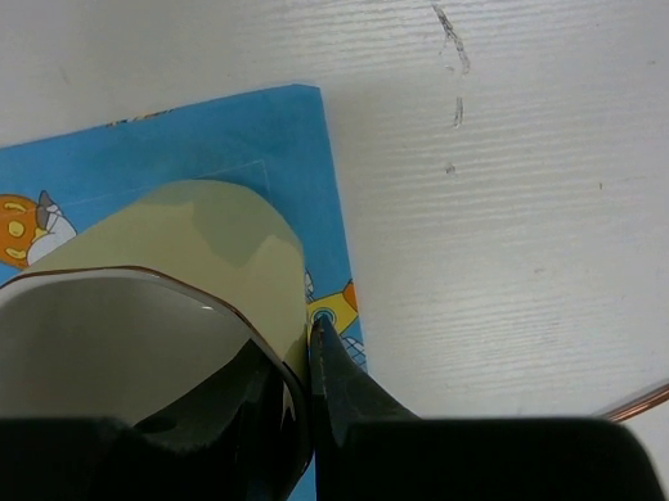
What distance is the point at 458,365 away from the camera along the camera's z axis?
0.241 m

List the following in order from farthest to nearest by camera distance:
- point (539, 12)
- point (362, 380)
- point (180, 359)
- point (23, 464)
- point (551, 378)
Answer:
1. point (551, 378)
2. point (539, 12)
3. point (180, 359)
4. point (362, 380)
5. point (23, 464)

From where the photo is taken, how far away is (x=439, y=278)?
227 millimetres

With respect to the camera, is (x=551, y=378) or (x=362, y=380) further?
(x=551, y=378)

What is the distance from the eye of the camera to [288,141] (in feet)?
0.687

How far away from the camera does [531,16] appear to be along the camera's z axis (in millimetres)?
193

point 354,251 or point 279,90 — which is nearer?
point 279,90

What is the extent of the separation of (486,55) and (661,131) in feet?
0.252

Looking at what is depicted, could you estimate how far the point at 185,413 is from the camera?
0.254 feet

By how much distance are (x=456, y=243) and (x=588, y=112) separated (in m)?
0.073

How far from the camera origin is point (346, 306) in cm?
23.2

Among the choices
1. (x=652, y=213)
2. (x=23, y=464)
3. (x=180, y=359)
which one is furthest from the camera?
(x=652, y=213)

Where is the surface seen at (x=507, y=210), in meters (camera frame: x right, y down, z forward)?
(0.073, -0.017, 0.216)

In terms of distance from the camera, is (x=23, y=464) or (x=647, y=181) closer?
(x=23, y=464)

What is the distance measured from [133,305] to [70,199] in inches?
3.28

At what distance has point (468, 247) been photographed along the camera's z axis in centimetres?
22.2

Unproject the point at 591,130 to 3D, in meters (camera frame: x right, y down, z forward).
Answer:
(0.102, -0.048, 0.205)

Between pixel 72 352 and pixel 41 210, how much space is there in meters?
0.106

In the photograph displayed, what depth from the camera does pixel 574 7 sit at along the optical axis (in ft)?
0.629

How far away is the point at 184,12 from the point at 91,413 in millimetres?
149

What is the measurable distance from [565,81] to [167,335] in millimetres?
177

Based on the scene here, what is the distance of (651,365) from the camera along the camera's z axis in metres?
0.238

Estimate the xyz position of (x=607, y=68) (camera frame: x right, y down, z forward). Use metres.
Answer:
(0.105, -0.070, 0.198)
